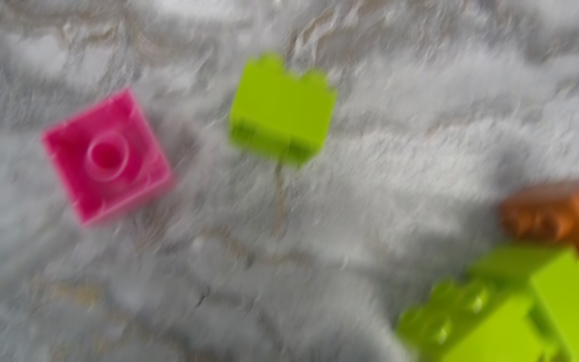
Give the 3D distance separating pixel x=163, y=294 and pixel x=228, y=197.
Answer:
around 4.3 cm
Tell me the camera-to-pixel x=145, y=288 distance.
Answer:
around 12.6 cm
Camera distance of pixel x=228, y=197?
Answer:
around 13.6 cm
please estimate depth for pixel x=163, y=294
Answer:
around 12.7 cm
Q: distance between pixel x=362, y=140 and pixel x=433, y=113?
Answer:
around 3.4 cm
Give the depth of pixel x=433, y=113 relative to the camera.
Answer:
around 15.7 cm
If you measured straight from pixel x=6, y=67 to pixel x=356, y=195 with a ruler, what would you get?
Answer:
around 14.8 cm
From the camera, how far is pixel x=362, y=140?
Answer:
around 14.9 cm
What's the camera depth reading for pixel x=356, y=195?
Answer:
around 14.6 cm
